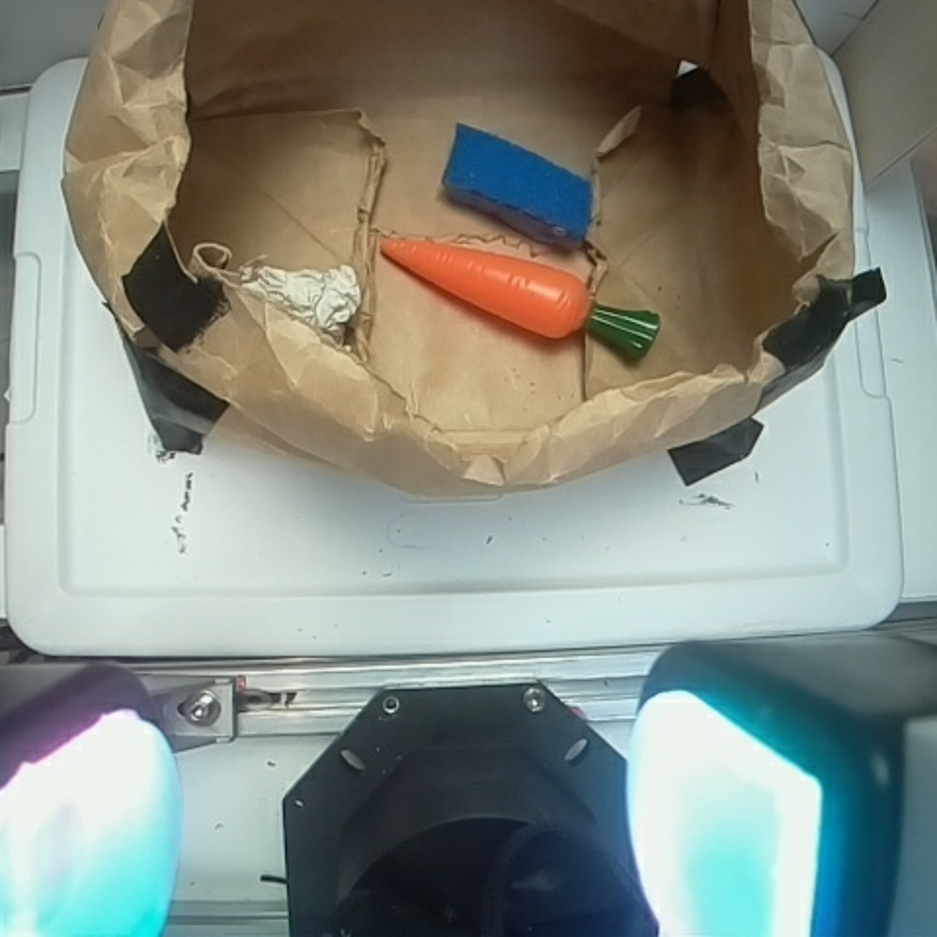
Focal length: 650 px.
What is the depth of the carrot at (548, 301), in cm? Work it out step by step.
Real size: about 12.7 cm
Opposite edges: (384, 240), (653, 341)
Apparent size = sqrt((653 - 384)^2 + (341 - 240)^2) = 287 px
Depth = focal length * real size / apparent size = 650 * 12.7 / 287 = 28.8 cm
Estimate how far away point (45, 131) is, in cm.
31.3
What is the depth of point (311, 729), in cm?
29.0
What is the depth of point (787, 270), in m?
0.209
